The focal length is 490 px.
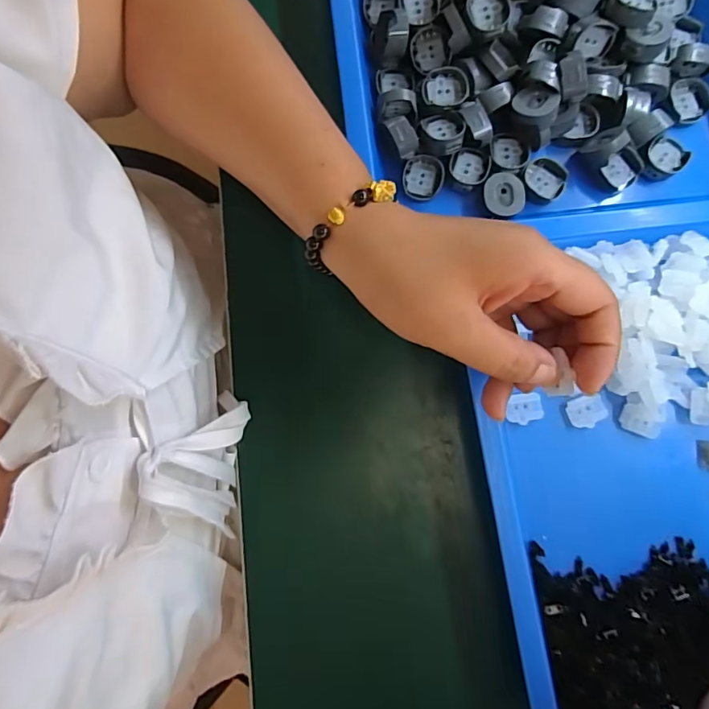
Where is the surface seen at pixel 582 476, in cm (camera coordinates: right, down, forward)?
(13.1, 6.5, 31.0)

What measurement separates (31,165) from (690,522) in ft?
1.26

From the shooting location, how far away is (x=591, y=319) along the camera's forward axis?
0.22 meters

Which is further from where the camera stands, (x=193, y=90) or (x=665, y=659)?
(x=665, y=659)

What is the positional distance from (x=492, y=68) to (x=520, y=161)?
0.06 m

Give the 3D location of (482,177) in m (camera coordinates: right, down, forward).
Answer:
(0.081, -0.116, 0.306)

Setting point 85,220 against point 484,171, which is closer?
point 85,220

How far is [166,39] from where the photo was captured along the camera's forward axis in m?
0.24

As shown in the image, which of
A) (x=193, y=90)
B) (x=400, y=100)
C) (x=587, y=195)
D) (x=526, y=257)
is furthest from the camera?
(x=587, y=195)

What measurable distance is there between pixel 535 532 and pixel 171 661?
20.3cm

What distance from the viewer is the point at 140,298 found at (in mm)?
238

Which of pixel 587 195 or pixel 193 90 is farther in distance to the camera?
pixel 587 195

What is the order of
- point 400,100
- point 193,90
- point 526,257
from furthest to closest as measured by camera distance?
1. point 400,100
2. point 193,90
3. point 526,257

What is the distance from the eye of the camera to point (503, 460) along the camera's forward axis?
1.001 feet

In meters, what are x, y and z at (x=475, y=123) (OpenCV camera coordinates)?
(0.074, -0.145, 0.289)

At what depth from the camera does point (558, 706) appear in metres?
0.29

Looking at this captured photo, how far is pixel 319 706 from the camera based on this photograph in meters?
0.35

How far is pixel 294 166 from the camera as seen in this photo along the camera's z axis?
0.23 m

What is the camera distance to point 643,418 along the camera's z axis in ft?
1.00

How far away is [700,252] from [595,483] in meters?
0.15

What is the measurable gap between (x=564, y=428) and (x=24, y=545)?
0.27m

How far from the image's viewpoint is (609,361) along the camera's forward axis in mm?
221

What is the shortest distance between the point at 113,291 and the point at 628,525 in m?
0.31
